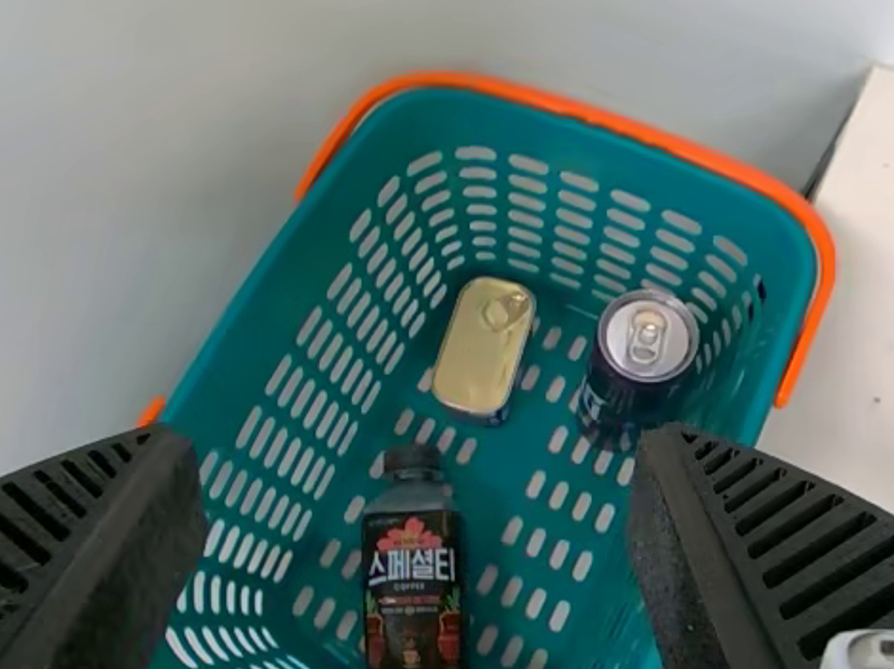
**Question:** Can I get the width of the can at (645, 346)? [mm] No need to be exact.
**Answer:** 49 millimeters

**Question:** To grasp the gold tin at (476, 371), what opening width is needed? [mm] No need to be exact.
**Answer:** 55 millimeters

**Question:** Figure out the length of the gold tin at (476, 371). [mm] No need to be exact.
**Answer:** 106 millimeters

